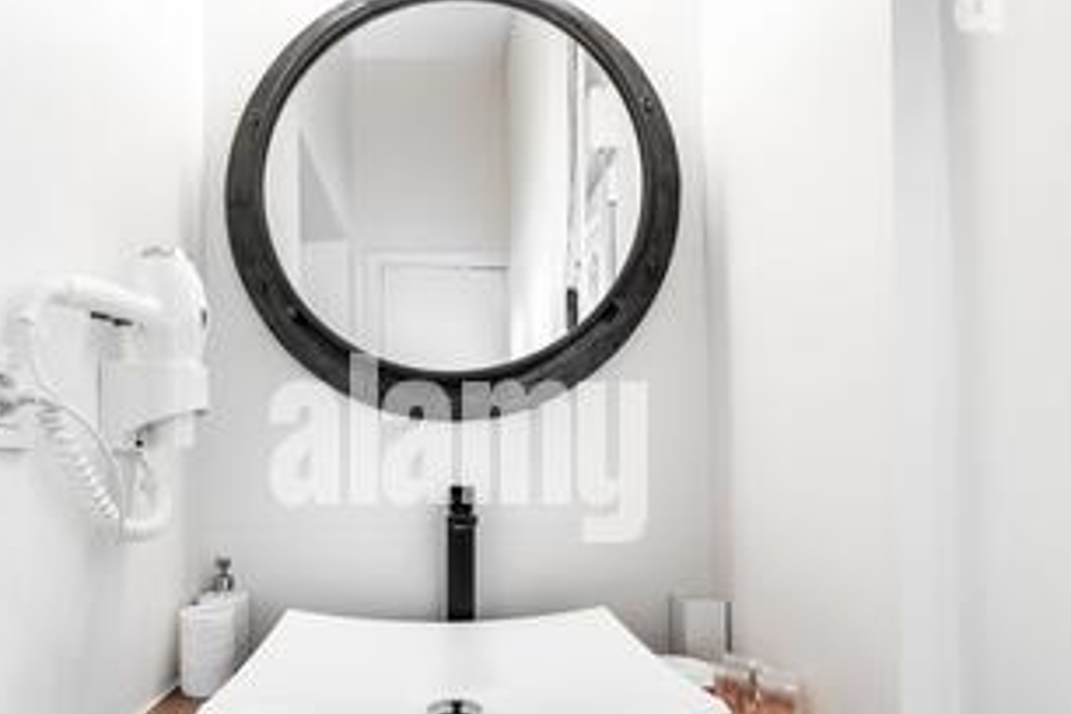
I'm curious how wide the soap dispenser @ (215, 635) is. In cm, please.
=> 7.6 cm.
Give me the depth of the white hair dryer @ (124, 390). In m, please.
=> 0.787 m.
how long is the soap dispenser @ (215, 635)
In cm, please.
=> 14.6 cm.
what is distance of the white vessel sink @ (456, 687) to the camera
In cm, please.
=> 82.9 cm.
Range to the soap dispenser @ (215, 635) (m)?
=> 0.930 m.
